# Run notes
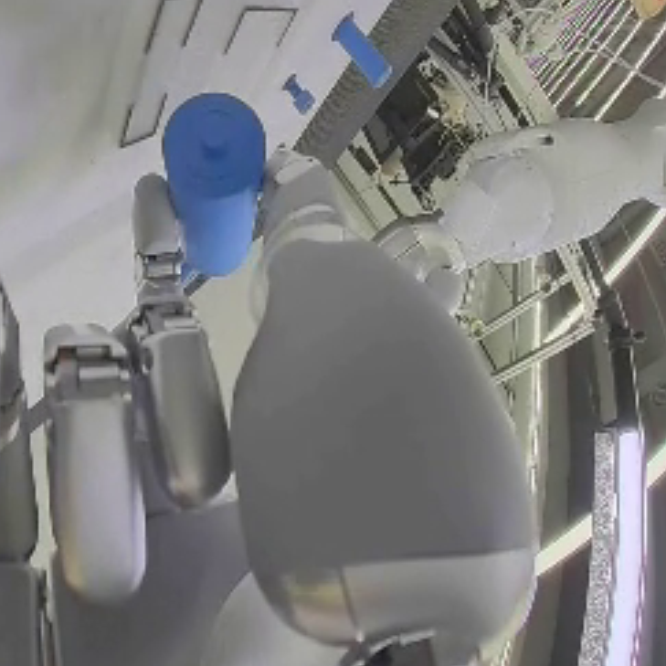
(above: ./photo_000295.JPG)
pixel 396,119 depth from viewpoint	67.6 inches.
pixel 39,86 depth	2.9 inches.
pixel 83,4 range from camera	2.7 inches.
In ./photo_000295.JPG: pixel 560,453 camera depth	81.2 inches.
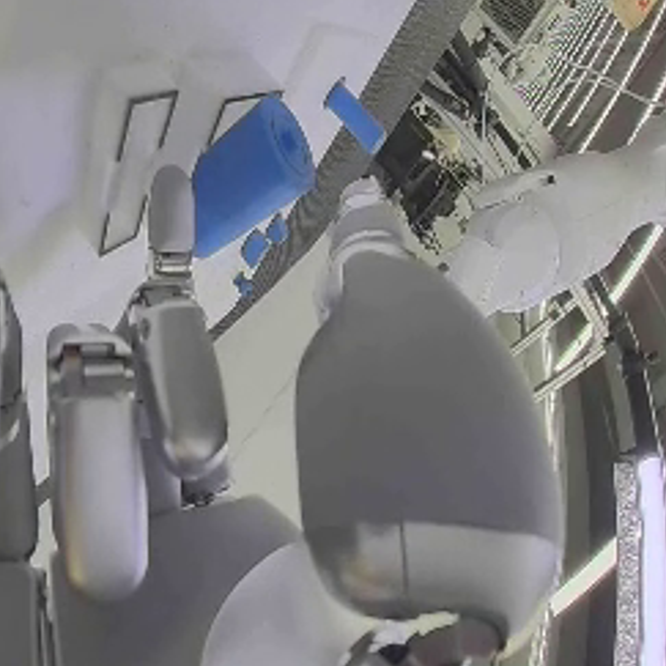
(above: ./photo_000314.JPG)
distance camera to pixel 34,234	3.4 inches.
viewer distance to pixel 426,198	71.4 inches.
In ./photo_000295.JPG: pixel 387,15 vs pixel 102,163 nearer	Pixel 102,163.
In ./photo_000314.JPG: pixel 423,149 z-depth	66.2 inches.
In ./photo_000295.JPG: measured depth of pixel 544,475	78.8 inches.
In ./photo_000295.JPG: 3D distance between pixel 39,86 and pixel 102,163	2.2 inches.
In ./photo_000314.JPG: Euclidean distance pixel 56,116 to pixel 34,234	1.4 inches.
